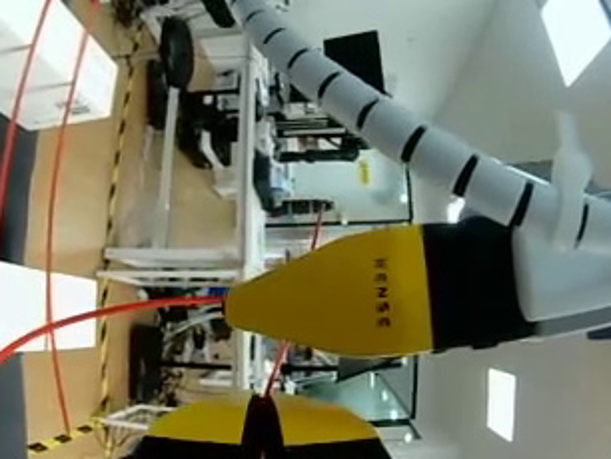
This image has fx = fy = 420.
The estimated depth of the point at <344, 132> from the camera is 318.7cm.
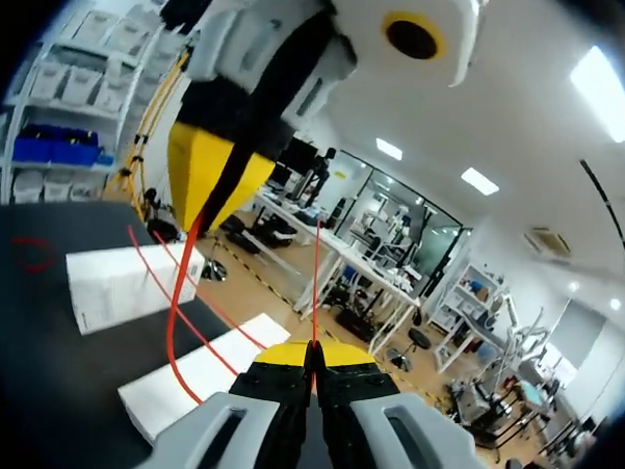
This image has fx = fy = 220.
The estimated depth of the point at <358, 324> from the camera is 221.3cm.
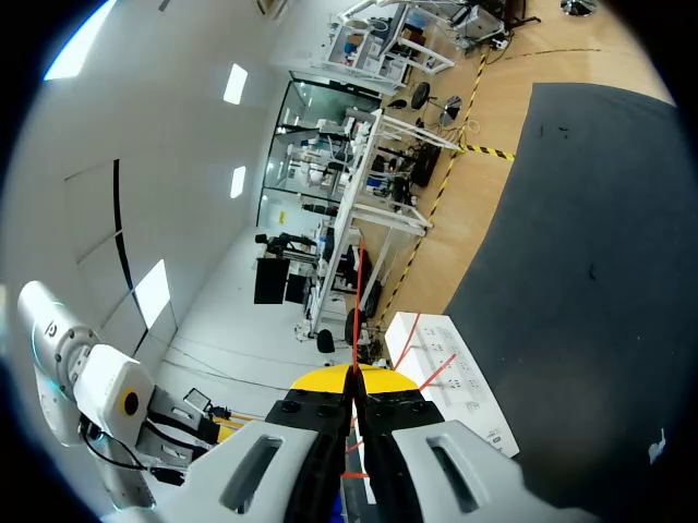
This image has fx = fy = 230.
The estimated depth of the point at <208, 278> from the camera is 360.0cm.
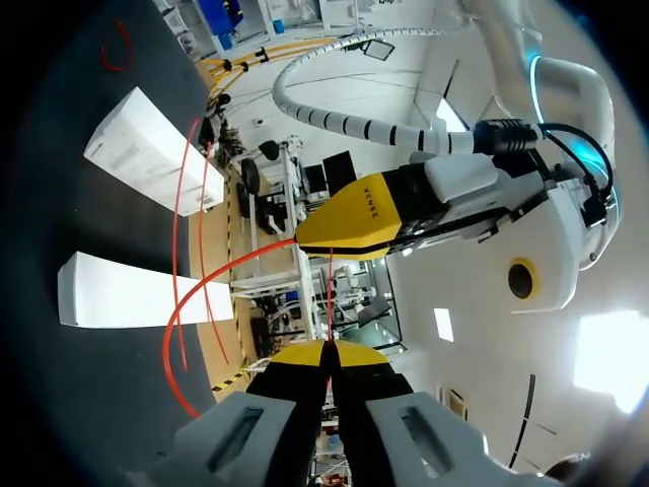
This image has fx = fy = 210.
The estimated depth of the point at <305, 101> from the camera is 227.3cm.
